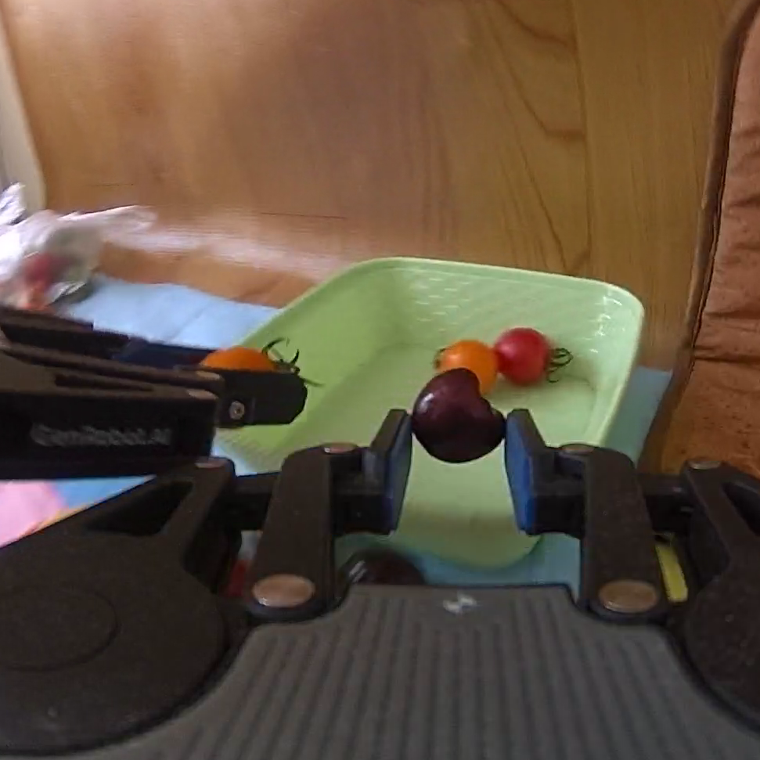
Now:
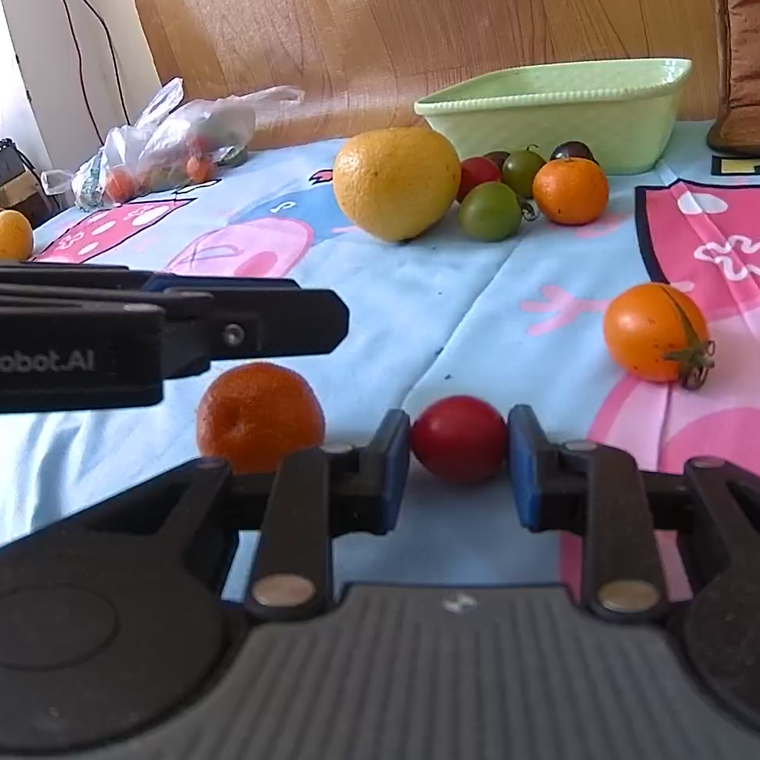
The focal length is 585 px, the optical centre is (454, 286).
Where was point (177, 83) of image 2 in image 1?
[19, 188]
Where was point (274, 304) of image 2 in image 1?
moved
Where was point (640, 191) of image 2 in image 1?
hidden
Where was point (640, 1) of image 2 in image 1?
[587, 170]
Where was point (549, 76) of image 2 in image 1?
[433, 280]
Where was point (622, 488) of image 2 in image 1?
on the gripper
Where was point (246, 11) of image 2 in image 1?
[102, 95]
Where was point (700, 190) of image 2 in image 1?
hidden
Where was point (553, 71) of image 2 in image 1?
[440, 274]
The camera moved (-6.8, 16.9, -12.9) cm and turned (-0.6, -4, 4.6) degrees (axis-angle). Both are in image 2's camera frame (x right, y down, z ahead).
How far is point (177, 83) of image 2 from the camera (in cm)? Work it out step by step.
Match in image 1: (19, 188)
Lens distortion: too large to triangulate
Depth by eye ≈ 58.3 cm
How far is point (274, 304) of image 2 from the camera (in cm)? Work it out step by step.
Match in image 1: it moved, so can't triangulate
Depth by eye ≈ 13.3 cm
